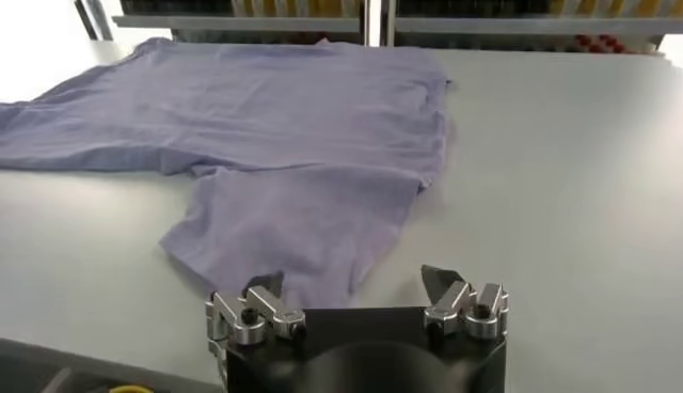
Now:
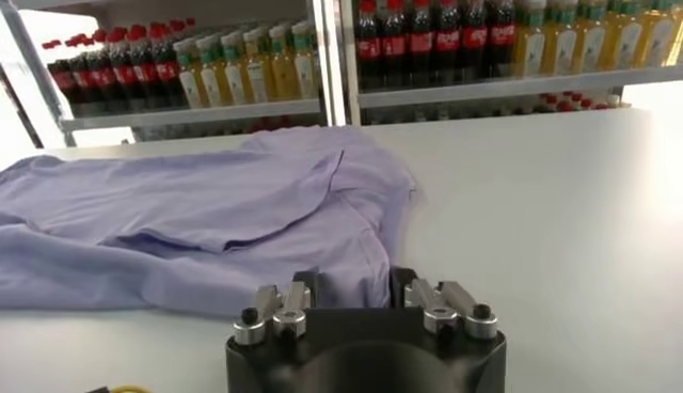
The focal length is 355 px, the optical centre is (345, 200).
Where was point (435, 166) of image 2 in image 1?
[460, 86]
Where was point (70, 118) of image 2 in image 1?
[120, 14]
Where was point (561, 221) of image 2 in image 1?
[545, 133]
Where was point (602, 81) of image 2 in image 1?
[638, 27]
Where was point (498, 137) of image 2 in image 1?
[516, 69]
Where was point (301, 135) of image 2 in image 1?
[350, 50]
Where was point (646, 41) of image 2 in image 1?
out of view
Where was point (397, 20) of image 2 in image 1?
out of view
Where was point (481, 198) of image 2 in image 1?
[491, 113]
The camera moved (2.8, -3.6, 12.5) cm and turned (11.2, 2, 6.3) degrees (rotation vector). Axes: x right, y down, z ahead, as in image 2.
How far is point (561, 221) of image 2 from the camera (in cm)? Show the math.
Same point in image 1: (545, 133)
Lens distortion: small
Without the rotation = (545, 133) rotated by (-11.2, -2, -6.3) degrees = (520, 184)
Shift in x = 520 − 561 = -41 px
Pixels from centre = 520 − 345 = 175 px
Depth = (focal length × move right − pixels from centre × move ahead) ÷ shift = (355 × 2.8 − 175 × 12.5) ÷ (-41) = (994 − 2187.5) ÷ (-41) = -1193.5 ÷ (-41) = 29.1 cm
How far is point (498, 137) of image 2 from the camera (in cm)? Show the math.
Same point in image 1: (516, 69)
Lens distortion: small
Without the rotation = (516, 69) rotated by (-11.2, -2, -6.3) degrees = (482, 129)
Shift in x = 482 − 498 = -16 px
Pixels from centre = 482 − 345 = 137 px
Depth = (focal length × move right − pixels from centre × move ahead) ÷ shift = (355 × 2.8 − 137 × 12.5) ÷ (-16) = (994 − 1712.5) ÷ (-16) = -718.5 ÷ (-16) = 44.9 cm
